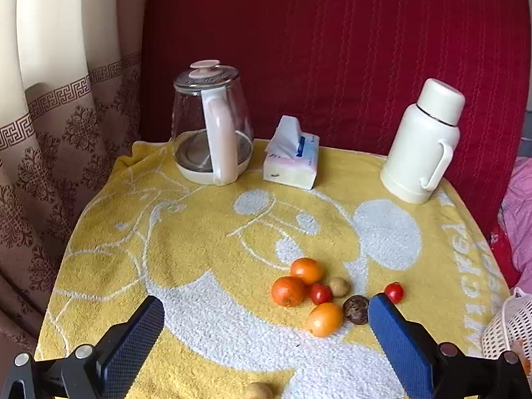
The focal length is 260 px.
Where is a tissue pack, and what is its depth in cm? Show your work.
Pixel: (292, 151)
Edge pixels: (267, 146), (317, 157)
Size in the image = √((317 - 267)² + (157 - 146)²) = 51 px
True size ≈ 9.5 cm
Distance from the camera = focal length × true size / size in the image = 260 × 9.5 / 51 = 48.4 cm
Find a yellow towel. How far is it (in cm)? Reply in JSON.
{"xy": [209, 250], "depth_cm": 35.7}
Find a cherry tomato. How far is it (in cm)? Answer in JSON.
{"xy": [394, 290], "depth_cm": 30.6}
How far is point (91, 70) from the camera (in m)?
0.536
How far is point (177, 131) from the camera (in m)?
0.406
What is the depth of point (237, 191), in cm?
44.7
